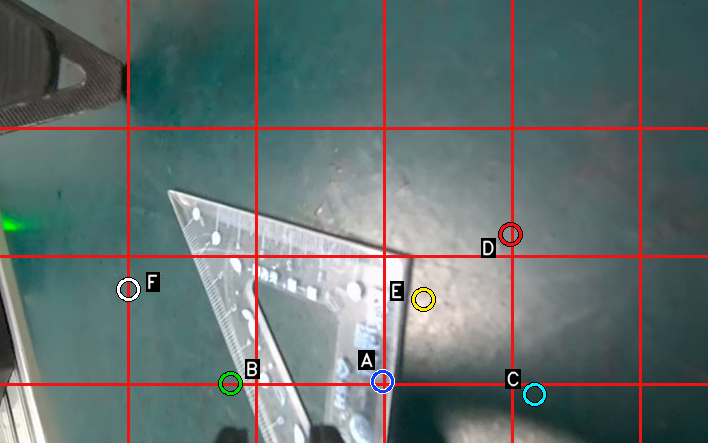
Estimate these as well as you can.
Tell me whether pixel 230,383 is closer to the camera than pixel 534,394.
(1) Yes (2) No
(2)
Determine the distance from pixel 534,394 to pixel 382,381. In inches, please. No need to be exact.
1 inch
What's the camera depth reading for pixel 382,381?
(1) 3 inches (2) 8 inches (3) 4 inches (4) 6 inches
(3)
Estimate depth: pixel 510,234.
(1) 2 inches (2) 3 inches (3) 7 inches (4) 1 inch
(2)
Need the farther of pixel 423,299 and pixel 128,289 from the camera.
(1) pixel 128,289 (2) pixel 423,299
(1)
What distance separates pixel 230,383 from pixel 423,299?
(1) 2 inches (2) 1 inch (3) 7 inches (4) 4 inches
(1)
